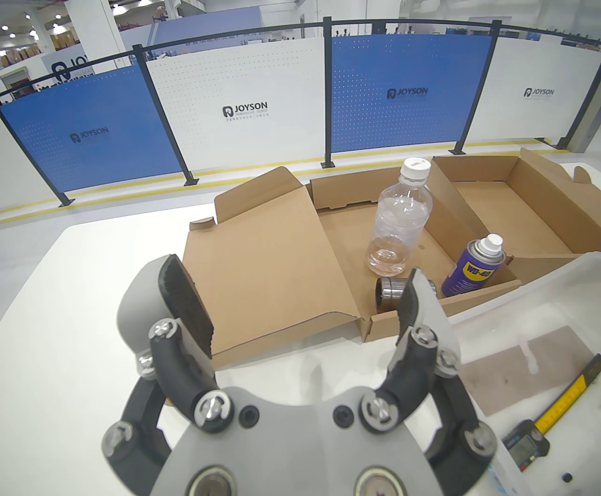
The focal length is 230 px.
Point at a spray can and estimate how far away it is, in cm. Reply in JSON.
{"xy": [482, 255], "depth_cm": 26.3}
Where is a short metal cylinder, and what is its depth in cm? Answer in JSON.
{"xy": [389, 288], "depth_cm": 29.7}
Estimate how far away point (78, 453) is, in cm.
23.3
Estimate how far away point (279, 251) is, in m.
0.363
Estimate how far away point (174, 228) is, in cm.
50.1
